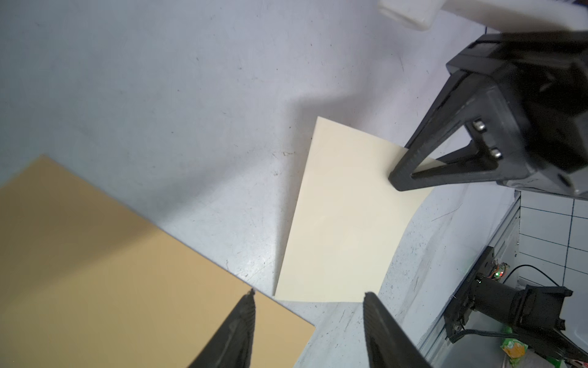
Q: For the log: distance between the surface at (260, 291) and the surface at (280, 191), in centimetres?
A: Just about 7.7 cm.
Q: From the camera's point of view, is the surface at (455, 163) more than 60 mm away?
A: Yes.
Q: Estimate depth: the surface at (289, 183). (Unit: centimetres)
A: Around 16.8 cm.
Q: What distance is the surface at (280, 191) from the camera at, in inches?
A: That's 6.5 in.
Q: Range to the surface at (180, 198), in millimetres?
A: Approximately 128 mm.
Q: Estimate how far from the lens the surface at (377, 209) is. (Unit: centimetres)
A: The camera is 17.7 cm from the surface at (377, 209).
